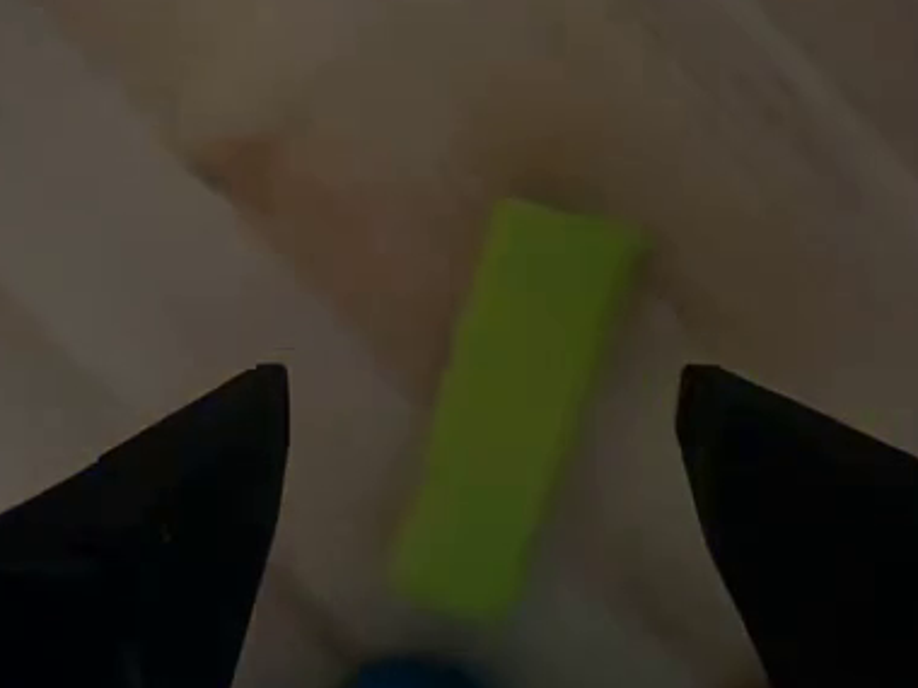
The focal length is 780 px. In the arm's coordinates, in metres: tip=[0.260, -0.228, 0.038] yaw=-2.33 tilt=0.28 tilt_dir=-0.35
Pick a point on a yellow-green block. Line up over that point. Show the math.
Yellow-green block: pixel (520, 409)
Spot straight below the gripper: (494, 348)
Gap right in the picture ≈ 0.005 m
Gap up in the picture ≈ -0.011 m
Picture right, in the arm's axes = (cos(yaw), sin(yaw)) = (cos(-2.33), sin(-2.33)) = (-0.688, -0.725)
Picture up, in the arm's axes = (-sin(yaw), cos(yaw)) = (0.725, -0.688)
Move = gap right × picture right + gap up × picture up = 0.005 × (-0.688, -0.725) + (-0.011) × (0.725, -0.688) = (-0.011, 0.004) m
Target = tip + move = (0.260, -0.228) + (-0.011, 0.004) = (0.249, -0.224) m
Distance to move = √((-0.011)² + 0.004²) = 0.012 m
Lined up to begin with (within 0.02 m)? 0.012 < 0.02, so yes
